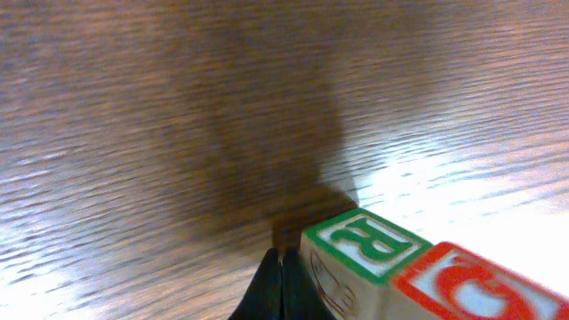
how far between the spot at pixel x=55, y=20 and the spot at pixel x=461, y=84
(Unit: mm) Best guess: 124mm.
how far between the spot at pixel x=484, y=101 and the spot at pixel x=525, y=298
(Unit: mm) Best guess: 77mm.
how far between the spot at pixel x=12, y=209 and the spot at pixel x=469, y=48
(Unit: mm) Best guess: 146mm.
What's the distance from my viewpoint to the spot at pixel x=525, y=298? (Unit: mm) 64mm, roughly.
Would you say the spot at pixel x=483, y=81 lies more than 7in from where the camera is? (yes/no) No.
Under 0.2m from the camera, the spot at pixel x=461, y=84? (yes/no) Yes.
